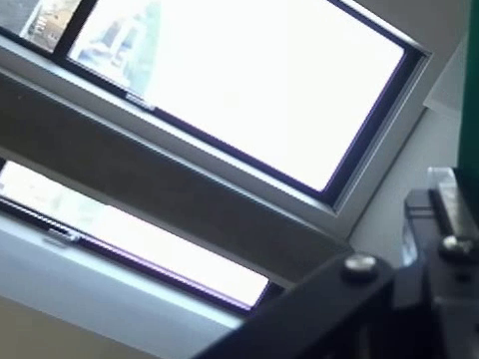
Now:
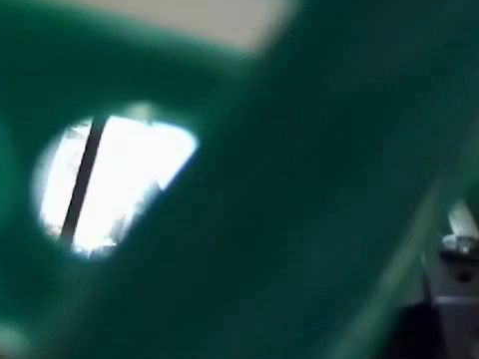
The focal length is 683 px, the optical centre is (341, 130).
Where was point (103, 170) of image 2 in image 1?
out of view
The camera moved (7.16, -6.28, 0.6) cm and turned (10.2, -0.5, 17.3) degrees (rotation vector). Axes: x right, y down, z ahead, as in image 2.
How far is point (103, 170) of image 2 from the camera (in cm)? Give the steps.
In image 1: out of view, so can't triangulate
Depth by eye ≈ 346.5 cm
